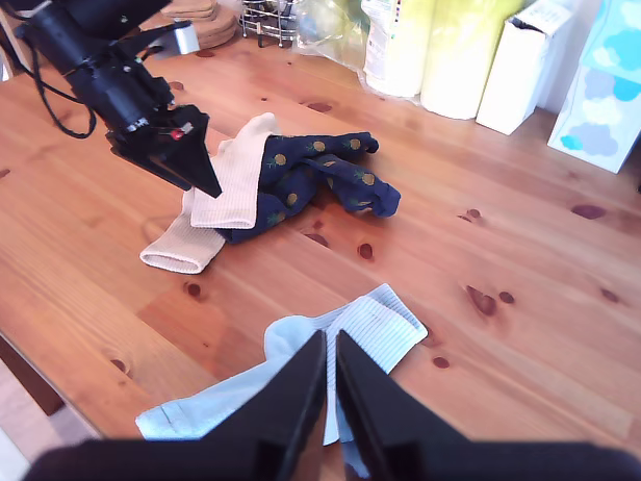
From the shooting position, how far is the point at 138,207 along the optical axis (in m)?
0.558

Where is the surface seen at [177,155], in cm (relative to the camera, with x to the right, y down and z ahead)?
(-12.6, -7.5, 41.9)

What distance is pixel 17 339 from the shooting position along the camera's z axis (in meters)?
0.424

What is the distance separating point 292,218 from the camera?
0.551 m

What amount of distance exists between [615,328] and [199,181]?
41.7 centimetres

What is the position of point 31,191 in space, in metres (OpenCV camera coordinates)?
(-0.350, -0.060, 0.577)

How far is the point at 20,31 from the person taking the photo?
36.5 centimetres

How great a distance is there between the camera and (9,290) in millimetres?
465

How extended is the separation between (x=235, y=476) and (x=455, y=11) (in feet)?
2.303

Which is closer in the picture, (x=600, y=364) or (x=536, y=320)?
(x=600, y=364)

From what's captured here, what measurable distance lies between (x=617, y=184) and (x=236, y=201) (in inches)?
19.11

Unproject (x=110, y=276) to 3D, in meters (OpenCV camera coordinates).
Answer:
(-0.212, 0.036, 0.480)

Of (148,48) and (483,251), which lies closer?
(148,48)

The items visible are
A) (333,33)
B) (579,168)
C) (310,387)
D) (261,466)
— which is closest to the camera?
(261,466)

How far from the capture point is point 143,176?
1.979 ft

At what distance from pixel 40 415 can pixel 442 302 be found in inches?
42.49

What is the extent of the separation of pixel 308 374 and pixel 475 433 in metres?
0.320

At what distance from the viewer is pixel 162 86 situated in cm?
42.8

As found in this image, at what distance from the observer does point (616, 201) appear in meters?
0.584

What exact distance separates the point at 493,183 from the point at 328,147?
0.723ft

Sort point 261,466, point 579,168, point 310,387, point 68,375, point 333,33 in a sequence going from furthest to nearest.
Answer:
point 333,33
point 579,168
point 68,375
point 310,387
point 261,466

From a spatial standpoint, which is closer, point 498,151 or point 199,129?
point 199,129

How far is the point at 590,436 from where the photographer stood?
1.209ft
